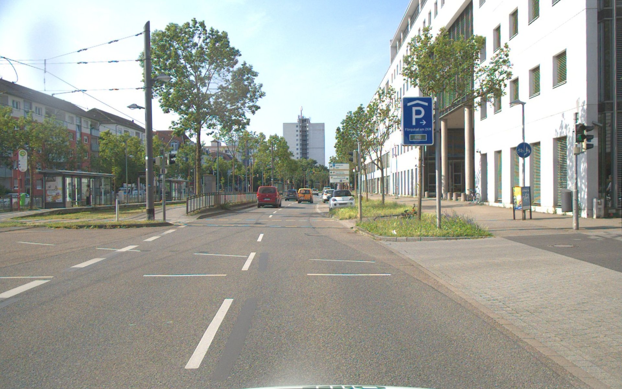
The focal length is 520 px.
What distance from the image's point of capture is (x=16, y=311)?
22.1 feet

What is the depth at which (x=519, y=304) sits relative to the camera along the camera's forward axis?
285 inches

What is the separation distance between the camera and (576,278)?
881 cm

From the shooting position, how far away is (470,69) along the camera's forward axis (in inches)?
768

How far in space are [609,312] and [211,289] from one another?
5575 millimetres

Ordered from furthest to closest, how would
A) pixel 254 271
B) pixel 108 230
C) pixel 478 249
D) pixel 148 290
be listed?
pixel 108 230 > pixel 478 249 > pixel 254 271 > pixel 148 290

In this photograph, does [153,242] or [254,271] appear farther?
[153,242]

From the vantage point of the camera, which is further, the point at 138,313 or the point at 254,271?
the point at 254,271

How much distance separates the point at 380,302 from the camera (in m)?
7.29

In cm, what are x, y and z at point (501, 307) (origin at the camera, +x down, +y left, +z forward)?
(149, -250, 703)

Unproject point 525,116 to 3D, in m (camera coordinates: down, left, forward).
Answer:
(-3.61, -10.61, 26.48)

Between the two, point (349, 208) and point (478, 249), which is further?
point (349, 208)

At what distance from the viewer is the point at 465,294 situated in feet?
26.3

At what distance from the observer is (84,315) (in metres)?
6.50

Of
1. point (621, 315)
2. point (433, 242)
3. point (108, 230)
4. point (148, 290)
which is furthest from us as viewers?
point (108, 230)

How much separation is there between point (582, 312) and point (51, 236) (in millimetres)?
16001

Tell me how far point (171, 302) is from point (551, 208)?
817 inches

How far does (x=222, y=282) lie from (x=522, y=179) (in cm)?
2303

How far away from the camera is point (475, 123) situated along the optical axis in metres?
35.2

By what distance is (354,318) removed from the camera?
629 centimetres

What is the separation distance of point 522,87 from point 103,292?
84.2ft

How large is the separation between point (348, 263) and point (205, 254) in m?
3.67

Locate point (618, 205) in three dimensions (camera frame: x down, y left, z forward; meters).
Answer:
(0.51, -11.74, 20.32)
